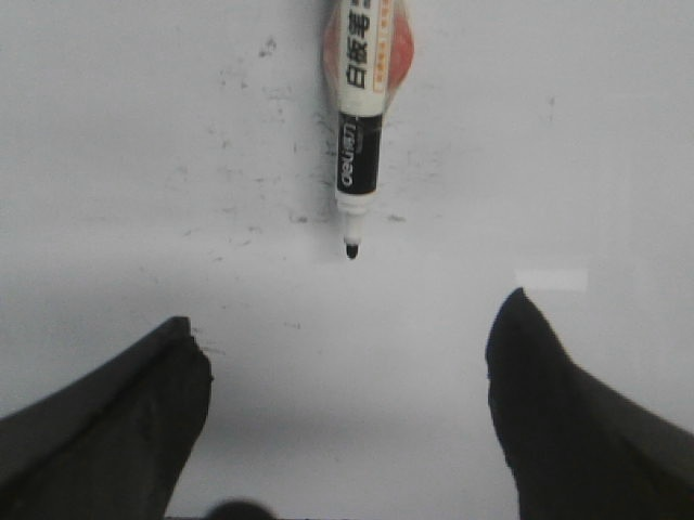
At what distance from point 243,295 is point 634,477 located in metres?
0.20

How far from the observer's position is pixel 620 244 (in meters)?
0.22

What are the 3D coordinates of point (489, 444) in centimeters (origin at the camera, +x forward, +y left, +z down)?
(29.4, -7.8, 11.5)

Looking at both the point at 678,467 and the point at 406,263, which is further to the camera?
the point at 406,263

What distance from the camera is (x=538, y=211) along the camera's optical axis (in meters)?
0.22

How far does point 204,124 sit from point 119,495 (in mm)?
145

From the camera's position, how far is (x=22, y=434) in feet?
0.24

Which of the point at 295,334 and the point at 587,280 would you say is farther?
the point at 295,334

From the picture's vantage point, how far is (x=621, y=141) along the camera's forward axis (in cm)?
20.0

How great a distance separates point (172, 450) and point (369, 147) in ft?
0.36

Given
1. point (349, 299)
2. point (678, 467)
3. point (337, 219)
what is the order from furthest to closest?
1. point (349, 299)
2. point (337, 219)
3. point (678, 467)

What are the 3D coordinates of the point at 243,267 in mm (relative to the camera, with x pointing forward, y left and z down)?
(235, 46, 14)

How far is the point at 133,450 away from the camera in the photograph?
86mm

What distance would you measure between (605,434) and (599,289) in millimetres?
180

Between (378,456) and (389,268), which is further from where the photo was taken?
(378,456)

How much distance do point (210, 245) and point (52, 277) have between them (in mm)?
76

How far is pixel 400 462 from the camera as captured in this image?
303 mm

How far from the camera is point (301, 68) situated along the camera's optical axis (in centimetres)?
18.9

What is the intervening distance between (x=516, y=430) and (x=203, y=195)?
6.14 inches

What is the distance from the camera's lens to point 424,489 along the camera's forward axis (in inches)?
12.50

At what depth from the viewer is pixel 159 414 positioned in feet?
0.31

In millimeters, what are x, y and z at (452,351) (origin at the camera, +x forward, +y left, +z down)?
(258, -51, 56)

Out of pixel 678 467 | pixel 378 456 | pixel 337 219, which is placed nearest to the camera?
pixel 678 467
